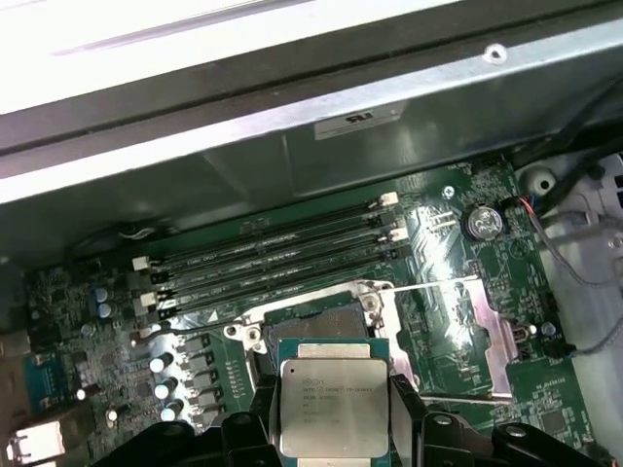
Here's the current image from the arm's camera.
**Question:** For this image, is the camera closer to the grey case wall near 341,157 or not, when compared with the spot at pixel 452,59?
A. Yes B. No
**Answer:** B.

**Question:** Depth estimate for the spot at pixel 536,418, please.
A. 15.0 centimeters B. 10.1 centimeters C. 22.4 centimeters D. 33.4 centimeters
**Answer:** C.

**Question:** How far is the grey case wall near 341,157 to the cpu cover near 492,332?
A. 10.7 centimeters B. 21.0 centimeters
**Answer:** A.

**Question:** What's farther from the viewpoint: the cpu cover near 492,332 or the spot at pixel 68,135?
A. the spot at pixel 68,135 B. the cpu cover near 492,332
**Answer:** B.

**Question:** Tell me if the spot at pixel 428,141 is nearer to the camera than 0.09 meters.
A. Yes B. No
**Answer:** B.

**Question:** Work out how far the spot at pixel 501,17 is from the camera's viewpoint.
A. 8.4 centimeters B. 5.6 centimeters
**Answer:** A.

